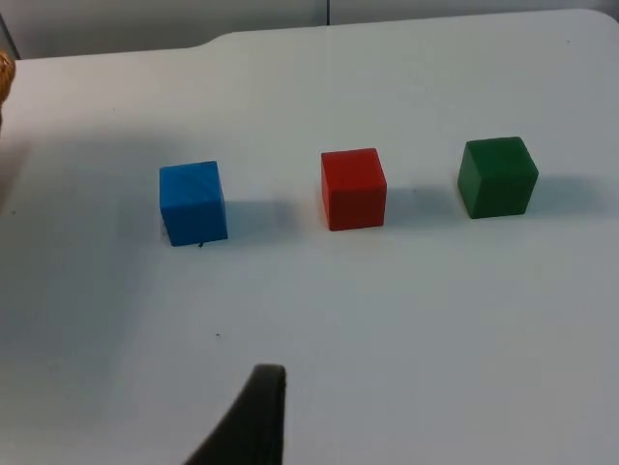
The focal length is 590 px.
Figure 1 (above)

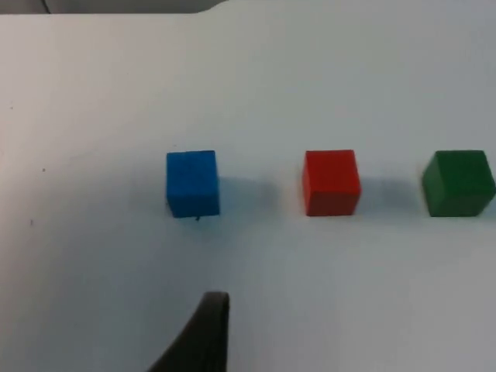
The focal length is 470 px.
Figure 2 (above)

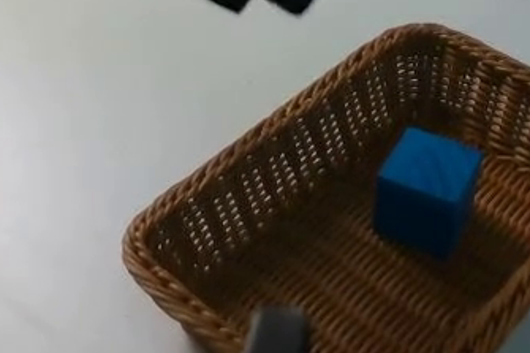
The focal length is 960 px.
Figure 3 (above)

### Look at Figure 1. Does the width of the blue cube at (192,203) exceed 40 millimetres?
Yes

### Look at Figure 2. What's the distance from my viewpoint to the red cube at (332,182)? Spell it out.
Four hundred fifty millimetres

